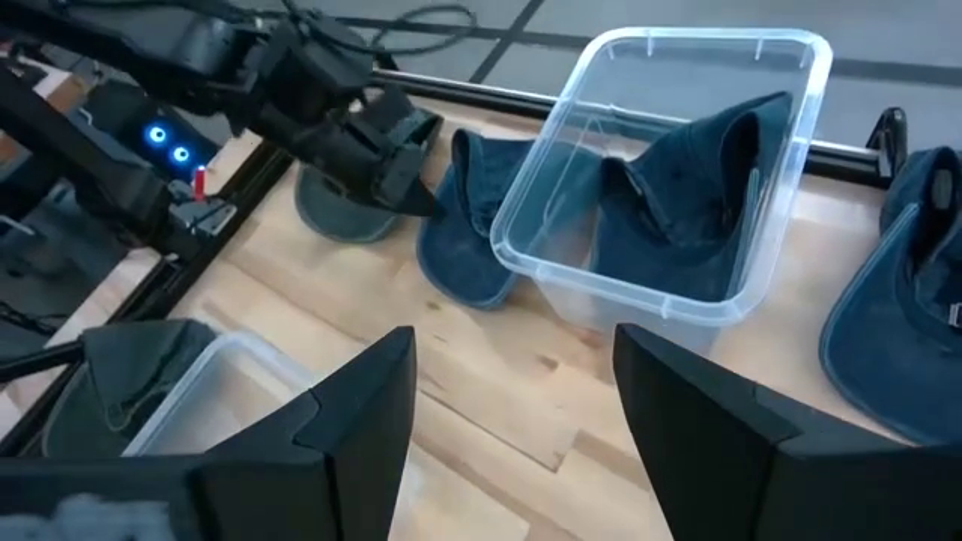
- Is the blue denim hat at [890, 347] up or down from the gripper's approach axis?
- Move down.
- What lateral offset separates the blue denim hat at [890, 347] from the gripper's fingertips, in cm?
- Maybe 29.8 centimeters to the right.
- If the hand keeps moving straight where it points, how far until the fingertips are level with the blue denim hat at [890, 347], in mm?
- Around 222 millimeters to go.
